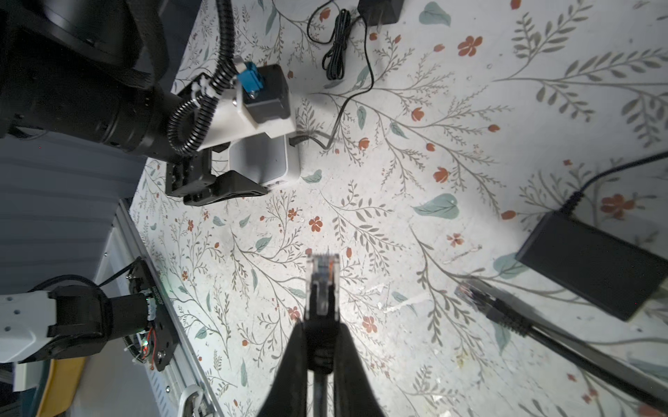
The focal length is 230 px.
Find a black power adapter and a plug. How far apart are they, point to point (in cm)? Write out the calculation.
Black power adapter: at (595, 258), depth: about 12.4 cm
Plug: at (381, 16), depth: about 22.5 cm
Gap across the image: about 21.4 cm
Depth gap = 22.5 - 12.4 = 10.1 cm
Straight-line distance = sqrt(gap across the image^2 + depth gap^2) = sqrt(21.4^2 + 10.1^2) = 23.7 cm
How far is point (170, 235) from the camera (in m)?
0.43
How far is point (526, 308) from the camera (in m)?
0.16
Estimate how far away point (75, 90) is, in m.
0.15
